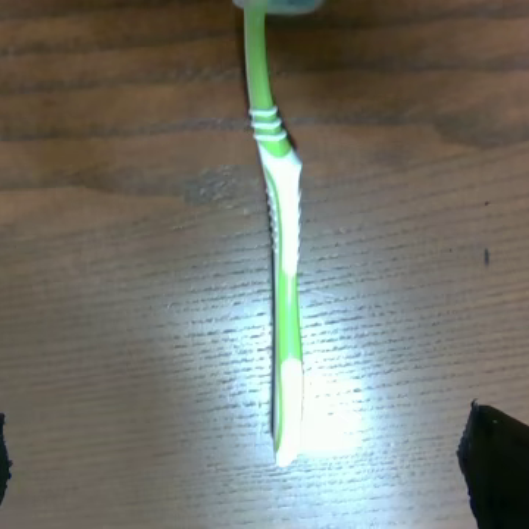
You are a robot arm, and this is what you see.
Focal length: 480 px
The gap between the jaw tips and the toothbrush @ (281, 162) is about 8.1 cm.
